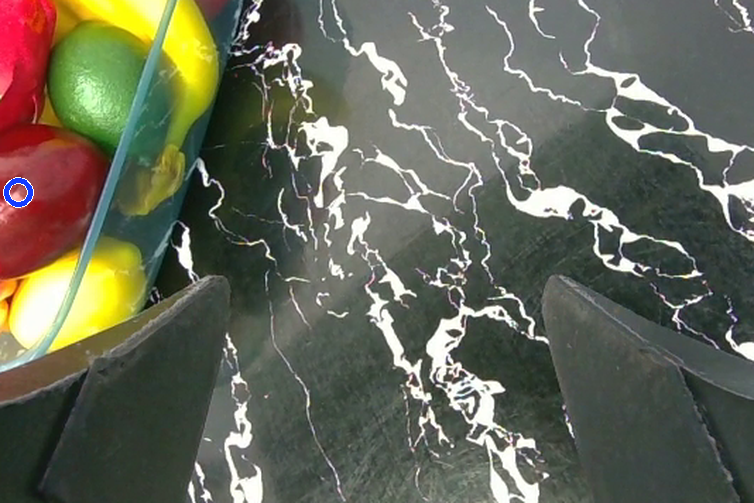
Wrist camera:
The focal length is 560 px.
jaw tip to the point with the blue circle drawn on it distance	23cm.
